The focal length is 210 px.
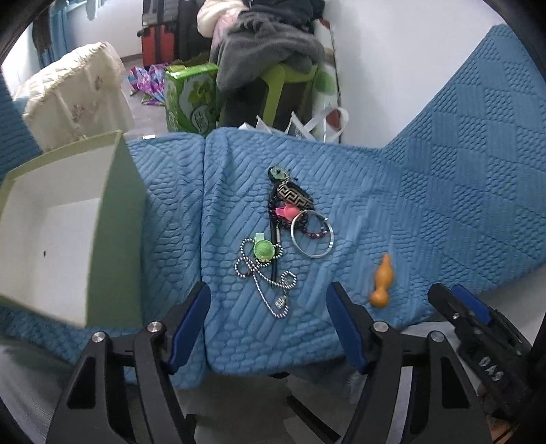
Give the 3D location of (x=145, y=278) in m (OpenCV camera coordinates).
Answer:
(-0.140, 0.057, 0.206)

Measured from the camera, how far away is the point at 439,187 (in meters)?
0.275

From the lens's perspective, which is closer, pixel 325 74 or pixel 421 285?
pixel 421 285

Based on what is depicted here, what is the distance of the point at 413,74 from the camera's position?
323 millimetres

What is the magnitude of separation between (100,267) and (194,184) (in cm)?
17.7

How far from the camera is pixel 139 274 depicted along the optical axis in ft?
0.659

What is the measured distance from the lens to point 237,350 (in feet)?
0.644

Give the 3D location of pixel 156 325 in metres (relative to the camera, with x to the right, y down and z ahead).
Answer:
(-0.045, 0.039, 0.070)

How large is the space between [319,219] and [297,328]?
6.05 inches

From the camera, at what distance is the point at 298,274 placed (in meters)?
0.252

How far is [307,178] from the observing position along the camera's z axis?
32.7cm

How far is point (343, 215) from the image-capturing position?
1.025 feet

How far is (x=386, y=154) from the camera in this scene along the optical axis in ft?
1.246

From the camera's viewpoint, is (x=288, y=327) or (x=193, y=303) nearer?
(x=193, y=303)

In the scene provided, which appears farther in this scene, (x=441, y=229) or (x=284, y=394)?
(x=284, y=394)

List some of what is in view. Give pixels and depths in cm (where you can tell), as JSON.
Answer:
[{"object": "blue quilted seat", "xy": [427, 205], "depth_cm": 30.5}, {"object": "green carton", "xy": [191, 99], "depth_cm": 63.1}, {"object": "thin silver bangle", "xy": [312, 236]}, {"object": "silver ball chain", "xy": [270, 290]}, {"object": "black-and-gold patterned bangle", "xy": [294, 199]}, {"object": "pale green box", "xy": [116, 219], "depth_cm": 15.0}]

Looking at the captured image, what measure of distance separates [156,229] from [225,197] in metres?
0.099

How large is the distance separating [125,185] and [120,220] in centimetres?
3.8
